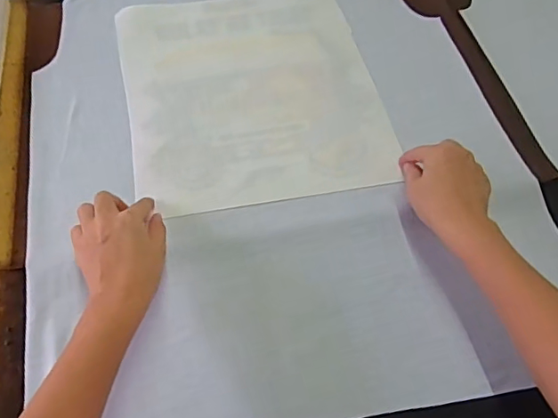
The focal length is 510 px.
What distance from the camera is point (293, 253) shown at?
53.2cm

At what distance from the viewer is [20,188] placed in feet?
1.830

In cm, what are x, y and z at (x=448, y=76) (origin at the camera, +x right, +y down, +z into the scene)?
(22.3, -17.5, 68.1)

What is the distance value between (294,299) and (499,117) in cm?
34.7

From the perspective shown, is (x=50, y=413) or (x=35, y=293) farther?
(x=35, y=293)

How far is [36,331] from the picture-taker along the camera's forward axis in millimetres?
483

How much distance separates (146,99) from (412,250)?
0.366 m

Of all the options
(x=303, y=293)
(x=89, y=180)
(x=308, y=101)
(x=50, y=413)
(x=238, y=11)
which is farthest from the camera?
(x=238, y=11)

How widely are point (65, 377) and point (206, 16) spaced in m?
0.543

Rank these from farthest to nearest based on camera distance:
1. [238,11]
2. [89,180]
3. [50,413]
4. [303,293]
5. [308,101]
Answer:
[238,11] > [308,101] > [89,180] > [303,293] > [50,413]

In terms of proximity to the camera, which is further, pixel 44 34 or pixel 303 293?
pixel 44 34

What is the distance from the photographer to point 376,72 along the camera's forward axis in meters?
0.719

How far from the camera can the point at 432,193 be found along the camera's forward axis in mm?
495

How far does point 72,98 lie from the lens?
24.88 inches

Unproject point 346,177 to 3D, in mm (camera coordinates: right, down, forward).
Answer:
(77, -36, 589)

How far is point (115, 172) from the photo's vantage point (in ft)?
1.888

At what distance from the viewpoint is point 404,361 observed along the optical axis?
0.494 meters

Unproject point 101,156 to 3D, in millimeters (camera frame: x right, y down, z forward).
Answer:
(-207, -62, 587)

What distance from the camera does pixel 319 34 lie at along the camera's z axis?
0.705 meters

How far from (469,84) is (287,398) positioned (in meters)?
0.453

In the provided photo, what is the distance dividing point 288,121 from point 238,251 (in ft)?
0.618

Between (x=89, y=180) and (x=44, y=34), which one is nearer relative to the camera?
(x=89, y=180)
